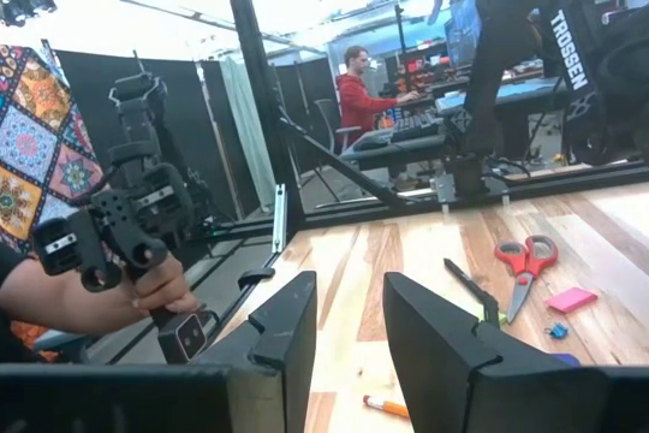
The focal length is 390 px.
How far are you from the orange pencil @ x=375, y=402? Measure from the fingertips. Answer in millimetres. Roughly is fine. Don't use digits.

two hundred sixty-four millimetres

